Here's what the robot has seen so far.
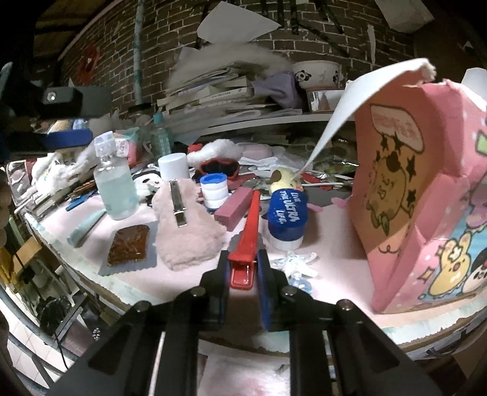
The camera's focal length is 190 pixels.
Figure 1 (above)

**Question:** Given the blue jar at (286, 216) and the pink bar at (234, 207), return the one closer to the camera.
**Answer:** The blue jar.

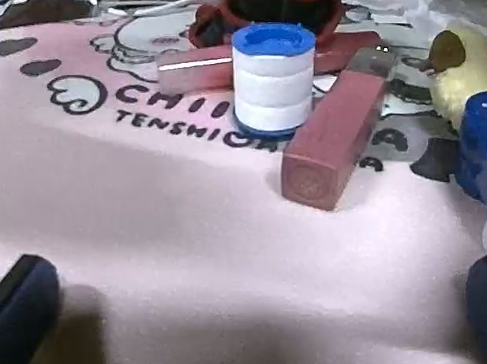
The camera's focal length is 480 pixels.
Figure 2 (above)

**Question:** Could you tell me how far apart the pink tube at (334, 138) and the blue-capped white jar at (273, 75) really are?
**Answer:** 3.1 cm.

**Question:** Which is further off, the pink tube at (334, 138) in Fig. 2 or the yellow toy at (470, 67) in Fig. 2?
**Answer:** The yellow toy.

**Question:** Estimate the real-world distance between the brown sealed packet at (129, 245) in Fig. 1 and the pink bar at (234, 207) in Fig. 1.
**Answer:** 11.0 cm.

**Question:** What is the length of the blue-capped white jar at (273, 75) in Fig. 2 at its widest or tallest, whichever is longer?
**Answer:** 4.2 cm.

